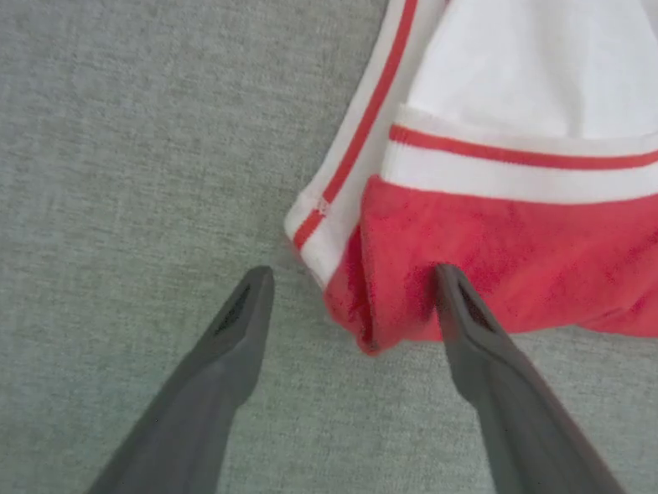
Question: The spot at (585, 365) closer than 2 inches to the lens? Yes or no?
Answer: No.

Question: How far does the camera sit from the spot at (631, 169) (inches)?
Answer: 4.6

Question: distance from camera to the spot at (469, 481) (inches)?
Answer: 4.9

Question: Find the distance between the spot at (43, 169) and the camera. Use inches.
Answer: 4.2

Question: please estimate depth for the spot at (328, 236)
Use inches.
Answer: 4.2

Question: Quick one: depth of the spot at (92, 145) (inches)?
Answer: 4.3

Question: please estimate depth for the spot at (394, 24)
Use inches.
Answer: 4.6

